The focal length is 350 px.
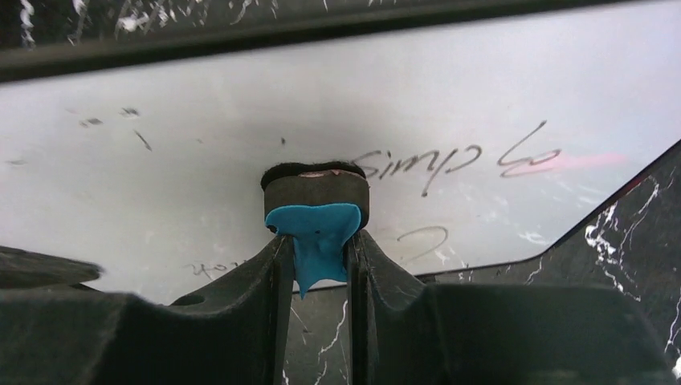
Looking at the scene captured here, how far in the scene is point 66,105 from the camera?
9.0cm

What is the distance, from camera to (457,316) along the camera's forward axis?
3.3 centimetres

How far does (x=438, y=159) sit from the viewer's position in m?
0.138

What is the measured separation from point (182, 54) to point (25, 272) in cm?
13.9

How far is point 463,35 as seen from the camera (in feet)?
0.303

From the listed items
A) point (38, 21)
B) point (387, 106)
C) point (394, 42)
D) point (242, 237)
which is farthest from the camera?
point (38, 21)

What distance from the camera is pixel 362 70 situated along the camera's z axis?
0.097 metres

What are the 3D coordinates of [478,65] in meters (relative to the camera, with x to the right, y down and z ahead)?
(0.040, -0.038, 0.101)

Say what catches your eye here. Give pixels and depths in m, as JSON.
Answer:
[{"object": "small eraser", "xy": [317, 228], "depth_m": 0.125}]

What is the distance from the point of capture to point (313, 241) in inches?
5.10

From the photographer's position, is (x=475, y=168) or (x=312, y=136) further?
(x=475, y=168)

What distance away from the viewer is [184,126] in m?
0.102

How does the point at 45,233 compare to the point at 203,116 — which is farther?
the point at 45,233

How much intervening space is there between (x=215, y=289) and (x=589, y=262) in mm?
309

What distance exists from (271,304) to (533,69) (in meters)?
0.102

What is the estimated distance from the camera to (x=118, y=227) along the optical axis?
147mm

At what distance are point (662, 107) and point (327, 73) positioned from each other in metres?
0.126

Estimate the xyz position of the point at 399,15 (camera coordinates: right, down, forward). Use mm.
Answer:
(15, -45, 86)
